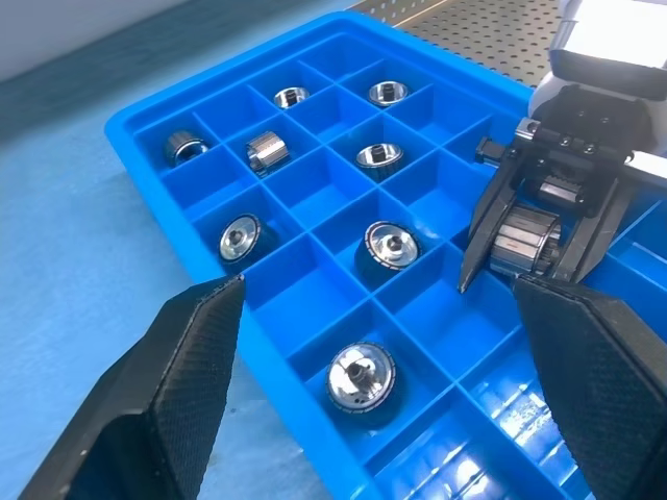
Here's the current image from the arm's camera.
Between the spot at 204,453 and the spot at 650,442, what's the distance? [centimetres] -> About 7.3 centimetres.
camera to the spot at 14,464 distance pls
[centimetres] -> About 21.6 centimetres.
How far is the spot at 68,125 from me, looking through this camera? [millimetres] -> About 417 millimetres.
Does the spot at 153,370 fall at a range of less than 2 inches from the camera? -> No.
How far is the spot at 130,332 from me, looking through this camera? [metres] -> About 0.253 metres.
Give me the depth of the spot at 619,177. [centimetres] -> About 17.5 centimetres.
